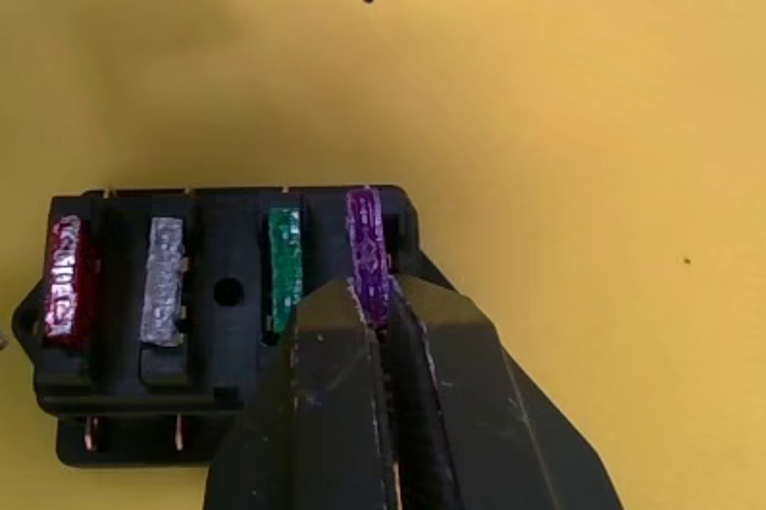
Input: Give me the range from the camera to the red fuse at (68,249).
A: 49.7 cm
B: 12.7 cm
C: 6.4 cm
D: 25.1 cm
Output: B: 12.7 cm
Input: How long is the red fuse at (68,249) please?
Output: 2.2 cm
Input: Need the farther of the purple fuse at (372,278) and the green fuse at (281,220) from the camera.
A: the green fuse
B: the purple fuse
Output: A: the green fuse
